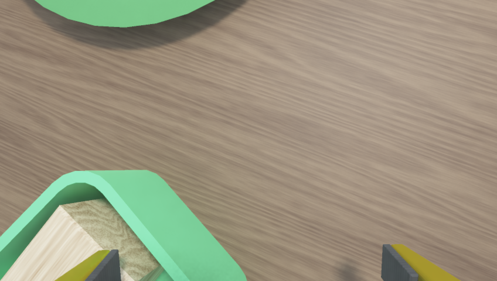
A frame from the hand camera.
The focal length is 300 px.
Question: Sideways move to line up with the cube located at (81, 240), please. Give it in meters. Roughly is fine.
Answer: Probably 0.06 m to the left.

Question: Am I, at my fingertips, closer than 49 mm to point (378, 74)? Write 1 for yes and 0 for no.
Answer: 0

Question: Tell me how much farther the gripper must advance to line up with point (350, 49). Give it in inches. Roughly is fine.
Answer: Roughly 2 in ahead of the tips.

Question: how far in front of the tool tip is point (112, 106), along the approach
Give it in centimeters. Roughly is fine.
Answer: It's 7 cm.

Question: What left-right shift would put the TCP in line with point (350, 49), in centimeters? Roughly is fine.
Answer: Just about 5 cm to the right.

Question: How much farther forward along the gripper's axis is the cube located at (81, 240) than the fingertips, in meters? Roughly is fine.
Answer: It's 0.01 m.

